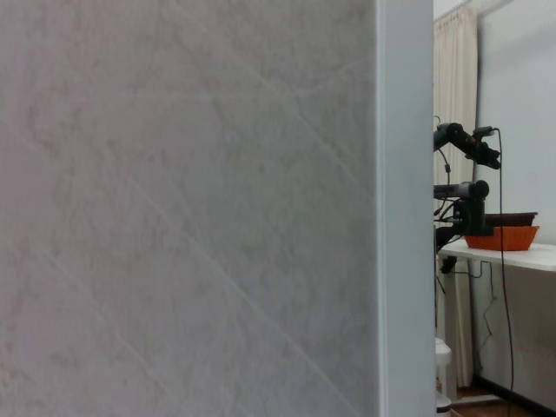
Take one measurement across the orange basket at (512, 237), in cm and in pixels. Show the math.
Physical span ≈ 25.7 cm
Edges: (465, 238), (533, 238)
Span in pixels = 533 - 465 = 68 px
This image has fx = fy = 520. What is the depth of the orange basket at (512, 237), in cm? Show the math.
Distance from the camera = focal length * physical span / span in pixels = 520 * 25.7 / 68 = 196.5 cm
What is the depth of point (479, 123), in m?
2.73
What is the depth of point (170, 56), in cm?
46.2
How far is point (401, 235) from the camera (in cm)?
51.4
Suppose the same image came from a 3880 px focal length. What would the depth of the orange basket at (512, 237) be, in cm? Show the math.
Distance from the camera = focal length * physical span / span in pixels = 3880 * 25.7 / 68 = 1466.4 cm
